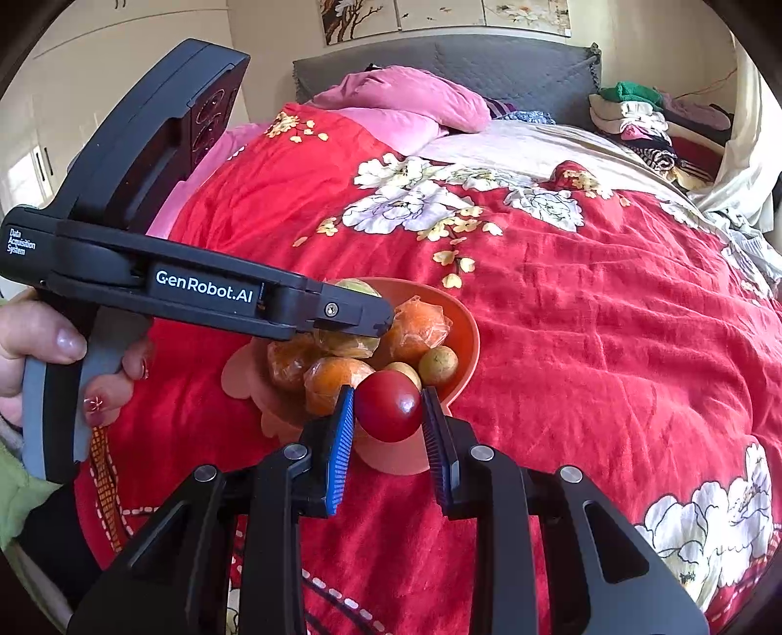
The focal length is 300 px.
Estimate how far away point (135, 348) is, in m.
0.087
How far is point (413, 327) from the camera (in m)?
0.167
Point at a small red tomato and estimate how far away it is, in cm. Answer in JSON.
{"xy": [386, 402], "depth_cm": 11.3}
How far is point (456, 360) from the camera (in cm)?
15.9
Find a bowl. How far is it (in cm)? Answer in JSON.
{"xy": [245, 373], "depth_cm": 18.2}
